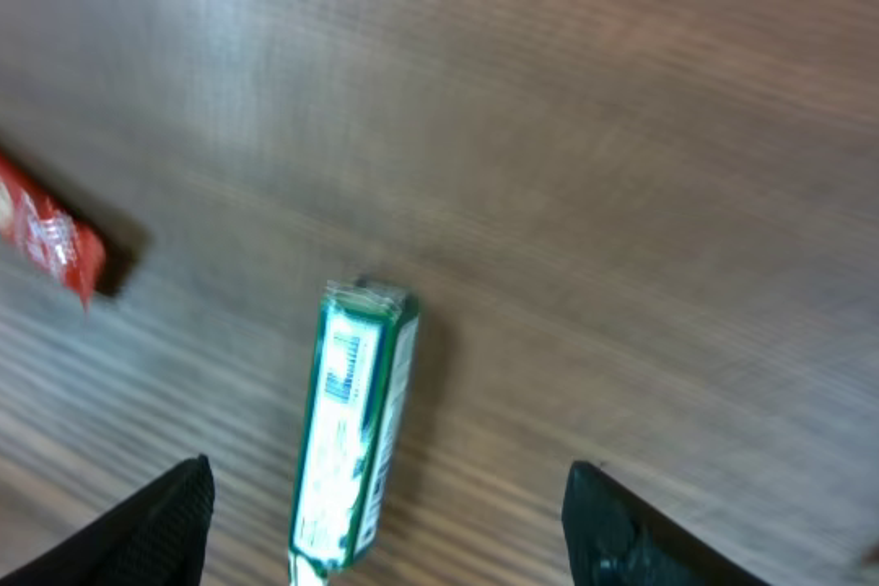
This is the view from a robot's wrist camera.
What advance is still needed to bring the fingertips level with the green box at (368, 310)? Approximately 2.6 in.
